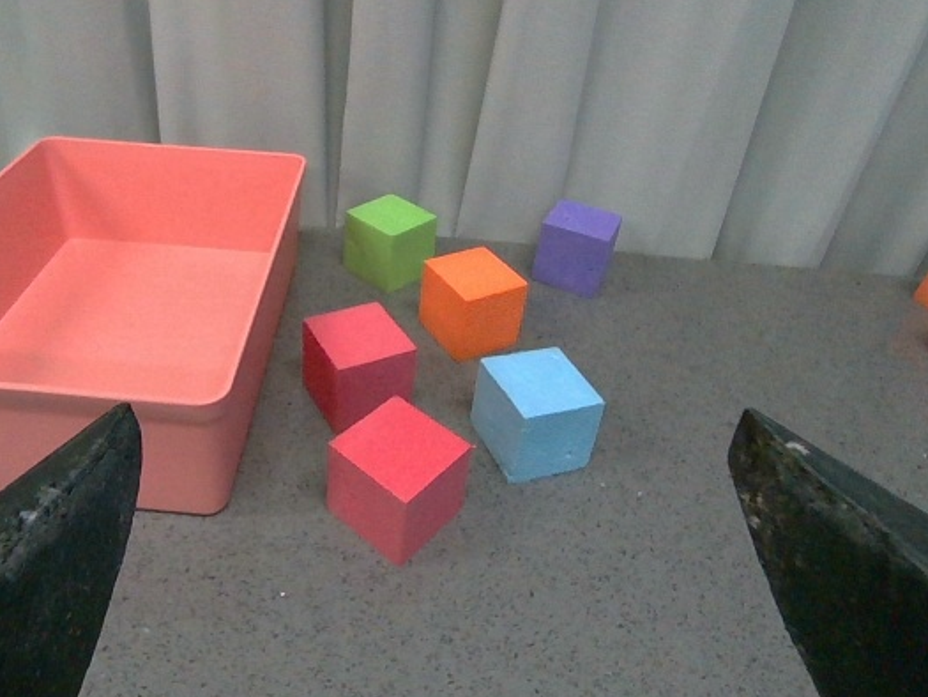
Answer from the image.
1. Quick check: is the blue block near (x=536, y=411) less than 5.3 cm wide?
No
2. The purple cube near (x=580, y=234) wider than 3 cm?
Yes
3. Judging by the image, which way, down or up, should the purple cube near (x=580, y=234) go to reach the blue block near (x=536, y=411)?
Down
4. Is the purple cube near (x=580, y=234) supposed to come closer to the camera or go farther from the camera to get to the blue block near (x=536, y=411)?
Closer
